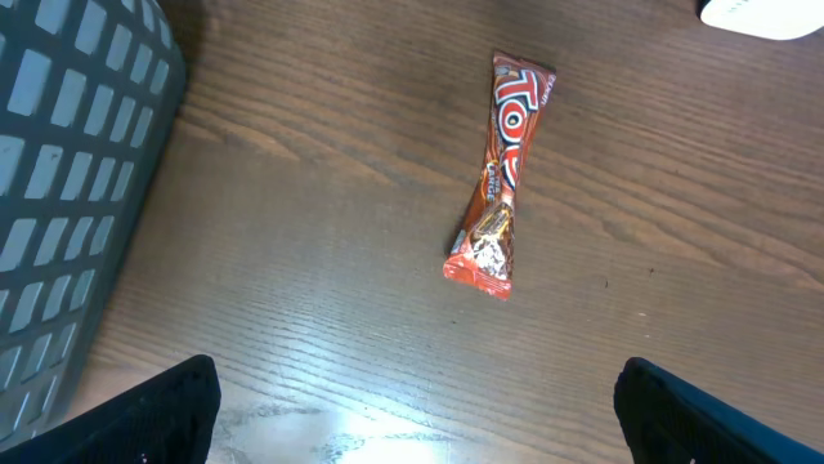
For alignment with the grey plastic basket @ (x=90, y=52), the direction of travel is left.
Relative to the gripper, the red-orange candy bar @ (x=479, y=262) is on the right.
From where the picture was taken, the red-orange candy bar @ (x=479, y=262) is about 0.302 m away.
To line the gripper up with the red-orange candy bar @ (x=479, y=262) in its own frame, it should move 0.047 m right and 0.080 m down.
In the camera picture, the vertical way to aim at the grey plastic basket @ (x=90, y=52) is up.
